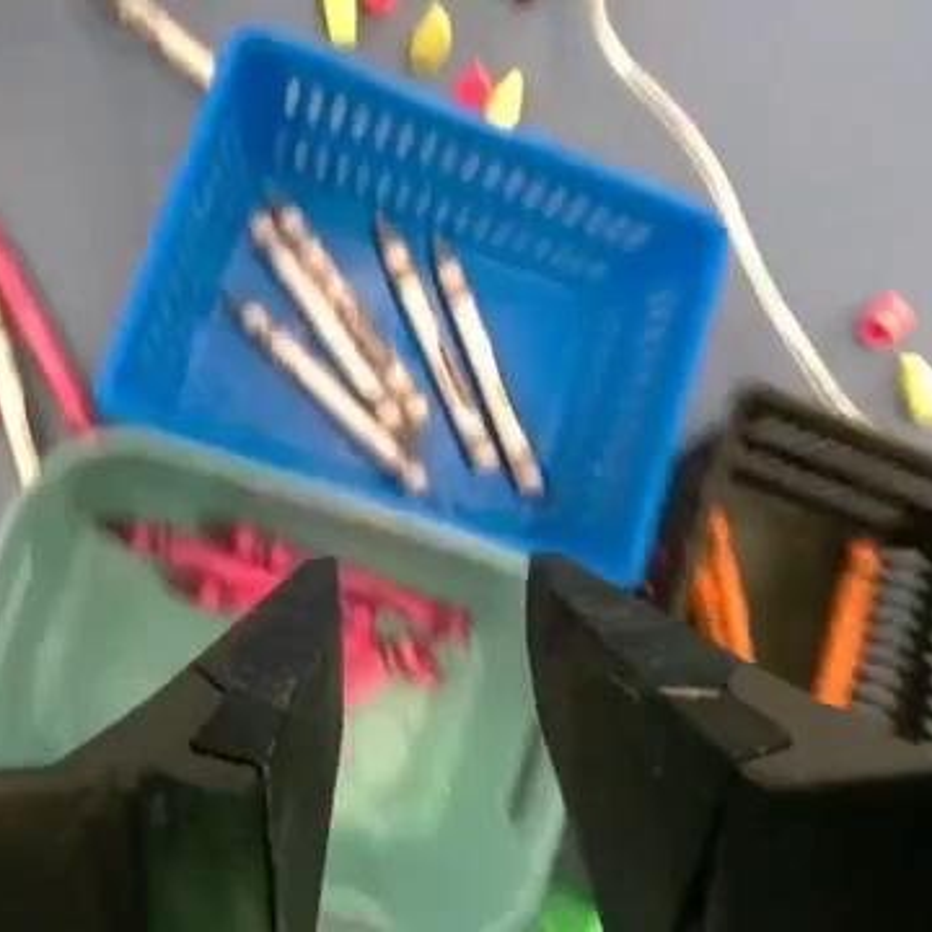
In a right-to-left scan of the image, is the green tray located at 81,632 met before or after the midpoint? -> after
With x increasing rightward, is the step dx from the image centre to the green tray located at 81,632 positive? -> no
